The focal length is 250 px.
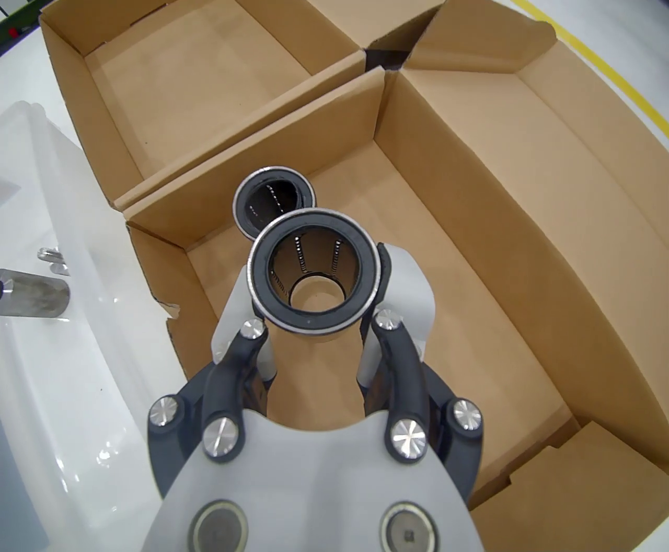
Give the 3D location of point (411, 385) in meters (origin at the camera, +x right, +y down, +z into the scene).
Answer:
(0.023, 0.033, 0.069)

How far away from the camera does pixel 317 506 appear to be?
4.8cm

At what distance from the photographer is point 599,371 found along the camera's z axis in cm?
14.8

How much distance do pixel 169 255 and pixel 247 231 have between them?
3.56 inches

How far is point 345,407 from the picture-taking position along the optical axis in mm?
188

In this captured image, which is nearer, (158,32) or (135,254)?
(135,254)

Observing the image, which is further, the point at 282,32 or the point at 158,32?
the point at 158,32

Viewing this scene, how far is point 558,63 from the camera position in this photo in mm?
245

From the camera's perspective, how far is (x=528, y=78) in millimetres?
257

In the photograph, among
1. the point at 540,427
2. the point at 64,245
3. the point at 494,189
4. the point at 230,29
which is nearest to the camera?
the point at 64,245

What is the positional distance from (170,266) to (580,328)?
284 millimetres

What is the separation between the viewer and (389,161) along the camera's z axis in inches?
9.04

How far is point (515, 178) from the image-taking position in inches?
6.21

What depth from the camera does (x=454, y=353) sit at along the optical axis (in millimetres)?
194

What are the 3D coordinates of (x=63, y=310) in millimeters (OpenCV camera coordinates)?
(-249, 40, 219)

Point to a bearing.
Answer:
(314, 270)

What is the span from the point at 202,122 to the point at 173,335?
220 mm

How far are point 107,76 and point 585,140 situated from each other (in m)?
0.55
